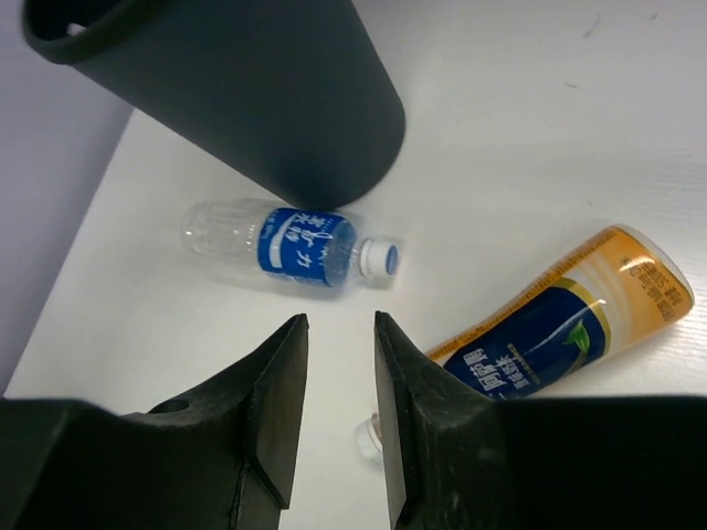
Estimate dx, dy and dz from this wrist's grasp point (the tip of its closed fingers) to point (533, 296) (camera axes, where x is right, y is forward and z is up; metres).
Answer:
(0.110, 0.108, 0.003)

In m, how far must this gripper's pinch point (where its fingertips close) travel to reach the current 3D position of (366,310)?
0.225

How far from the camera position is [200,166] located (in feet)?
1.827

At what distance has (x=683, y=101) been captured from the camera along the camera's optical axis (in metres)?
0.310

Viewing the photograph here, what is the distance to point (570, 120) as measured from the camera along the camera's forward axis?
13.58 inches

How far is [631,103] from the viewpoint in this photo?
327 mm

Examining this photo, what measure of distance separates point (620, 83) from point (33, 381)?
2.409 feet

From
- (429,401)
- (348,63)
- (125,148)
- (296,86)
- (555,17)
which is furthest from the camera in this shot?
(125,148)

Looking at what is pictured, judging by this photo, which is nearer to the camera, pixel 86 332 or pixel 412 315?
pixel 412 315

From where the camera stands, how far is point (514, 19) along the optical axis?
0.404 m

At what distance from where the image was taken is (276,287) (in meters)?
0.429

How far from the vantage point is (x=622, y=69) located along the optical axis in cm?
33.9

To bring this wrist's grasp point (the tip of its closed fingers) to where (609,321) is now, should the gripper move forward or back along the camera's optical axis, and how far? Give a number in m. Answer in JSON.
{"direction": "forward", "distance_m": 0.085}

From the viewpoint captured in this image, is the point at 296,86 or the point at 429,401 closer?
the point at 429,401

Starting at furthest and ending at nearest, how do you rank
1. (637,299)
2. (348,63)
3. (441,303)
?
(441,303) > (348,63) > (637,299)

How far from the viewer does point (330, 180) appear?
38.0 centimetres

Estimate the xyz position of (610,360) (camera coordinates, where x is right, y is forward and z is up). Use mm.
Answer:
(164, 278, -59)

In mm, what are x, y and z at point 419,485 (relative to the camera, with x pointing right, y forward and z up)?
(8, 56, -28)

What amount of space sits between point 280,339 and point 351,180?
29.0cm

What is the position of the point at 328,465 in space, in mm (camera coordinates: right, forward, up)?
(-21, 342, -155)

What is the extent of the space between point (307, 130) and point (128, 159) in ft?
1.478

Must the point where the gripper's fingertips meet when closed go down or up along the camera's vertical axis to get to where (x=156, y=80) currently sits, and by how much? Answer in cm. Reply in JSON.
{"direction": "up", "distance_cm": 13.1}

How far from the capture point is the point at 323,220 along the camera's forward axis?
0.363 metres

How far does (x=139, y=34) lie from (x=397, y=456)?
0.800 feet

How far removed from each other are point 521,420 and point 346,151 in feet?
1.137

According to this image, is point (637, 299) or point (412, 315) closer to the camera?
point (637, 299)

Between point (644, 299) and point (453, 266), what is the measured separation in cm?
14.4
